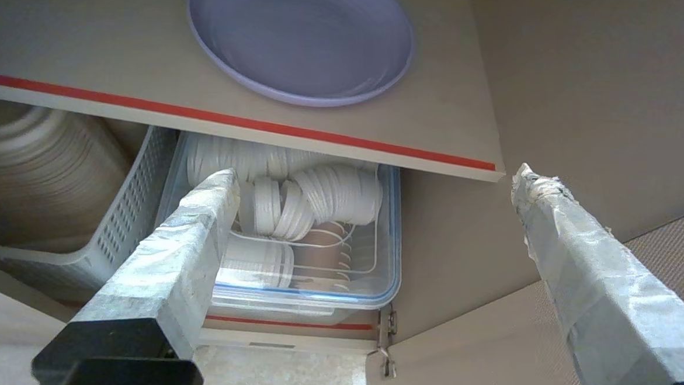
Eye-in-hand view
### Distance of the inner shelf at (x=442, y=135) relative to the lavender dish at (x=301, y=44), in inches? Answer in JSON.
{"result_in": 6.1}

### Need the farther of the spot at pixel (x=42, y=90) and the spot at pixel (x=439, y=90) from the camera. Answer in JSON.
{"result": "spot at pixel (x=439, y=90)"}

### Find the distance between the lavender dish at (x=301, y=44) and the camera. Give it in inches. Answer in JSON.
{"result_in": 13.7}

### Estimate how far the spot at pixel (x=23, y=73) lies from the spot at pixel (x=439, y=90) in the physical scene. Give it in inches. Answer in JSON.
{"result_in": 13.5}

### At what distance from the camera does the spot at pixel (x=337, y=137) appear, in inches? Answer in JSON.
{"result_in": 12.4}

